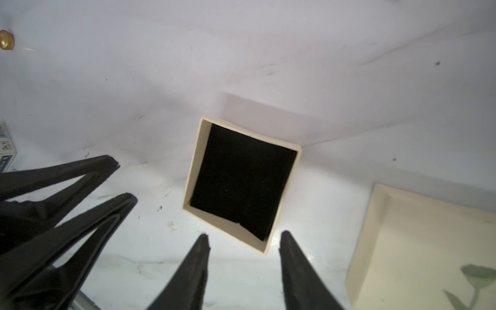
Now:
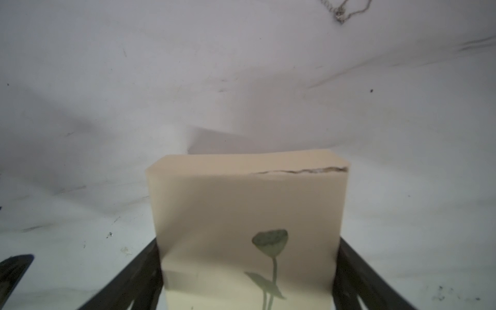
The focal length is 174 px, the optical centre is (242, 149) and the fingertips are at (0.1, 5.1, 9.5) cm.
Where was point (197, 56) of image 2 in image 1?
[250, 44]
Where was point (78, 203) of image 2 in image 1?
[140, 177]
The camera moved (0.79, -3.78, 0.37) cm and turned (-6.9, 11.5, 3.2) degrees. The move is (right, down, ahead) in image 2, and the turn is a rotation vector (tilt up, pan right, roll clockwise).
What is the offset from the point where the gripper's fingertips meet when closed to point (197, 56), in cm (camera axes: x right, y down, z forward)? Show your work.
Match in image 1: (250, 44)
Lens distortion: small
Corrected for the turn = (250, 44) rotated by (6.9, -11.5, -3.2) degrees = (207, 12)
Shift in y = 12 − 56 = -44 px
Pixels from centre = 12 − 149 = -137 px
Depth = (focal length × move down − pixels from centre × move ahead) / shift = (174 × (-3.78) − (-137) × 0.37) / (-44) = (-657.72 − (-50.69)) / (-44) = -607.03 / (-44) = 13.8 cm
Right of the camera ≈ -3.6 cm
Down from the camera ≈ -6.9 cm
From the fingertips = (right, down, depth) − fingertips = (-3.6, -6.9, 13.8) − (0.1, 5.1, 9.5) = (-3.7, -12.0, 4.3) cm
Between the fingers? no
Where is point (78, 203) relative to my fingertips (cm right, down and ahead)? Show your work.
Match in image 1: (140, 177)
Lens distortion: small
Corrected for the turn = (140, 177) rotated by (6.9, -11.5, -3.2) degrees = (90, 166)
Shift in y = 166 − 203 = -37 px
Pixels from centre = 166 − 149 = 17 px
Depth = (focal length × move down − pixels from centre × move ahead) / shift = (174 × (-3.78) − 17 × 0.37) / (-37) = (-657.72 − 6.29) / (-37) = -664.01 / (-37) = 17.9 cm
Right of the camera ≈ -16.9 cm
Down from the camera ≈ 5.2 cm
From the fingertips = (right, down, depth) − fingertips = (-16.9, 5.2, 17.9) − (0.1, 5.1, 9.5) = (-17.0, 0.1, 8.4) cm
Between the fingers? no
